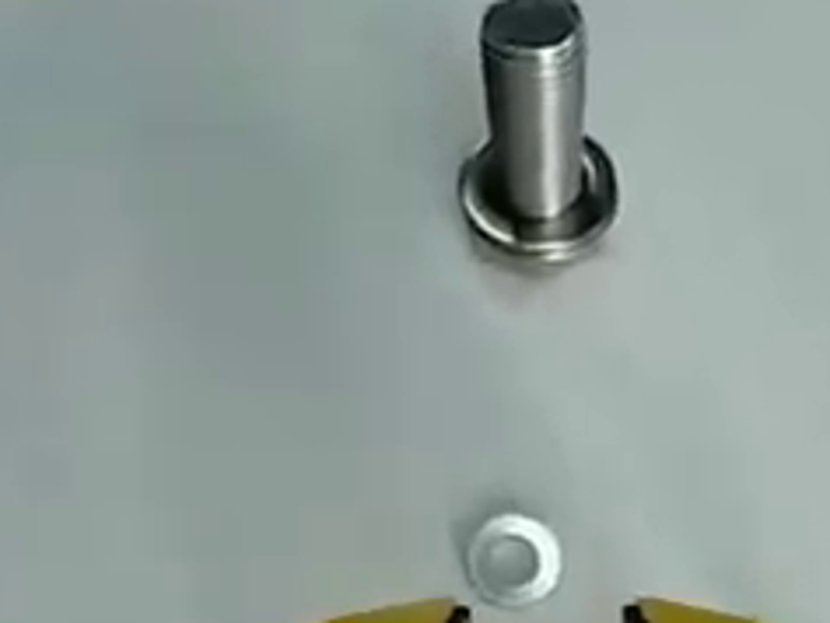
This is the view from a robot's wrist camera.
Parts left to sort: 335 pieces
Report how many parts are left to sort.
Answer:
There are 335 pieces left to sort.
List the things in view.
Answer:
Metal bolt-like post, small pale ring, yellow gripper tips, grey surface
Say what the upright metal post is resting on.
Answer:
The upright metal post is resting on a plain grey surface.
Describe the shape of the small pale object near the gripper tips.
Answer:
Round, like a ring
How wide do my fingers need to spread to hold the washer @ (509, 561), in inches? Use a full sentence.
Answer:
Side to side, the width of the washer @ (509, 561) is about 0.8 inches.
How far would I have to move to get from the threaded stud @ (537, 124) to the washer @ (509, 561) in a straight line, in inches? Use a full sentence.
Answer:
From the threaded stud @ (537, 124) to the washer @ (509, 561) it is 3.5 inches.
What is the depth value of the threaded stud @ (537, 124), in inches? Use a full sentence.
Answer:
As far as I can tell, the threaded stud @ (537, 124) is 5.5 inches from the camera.
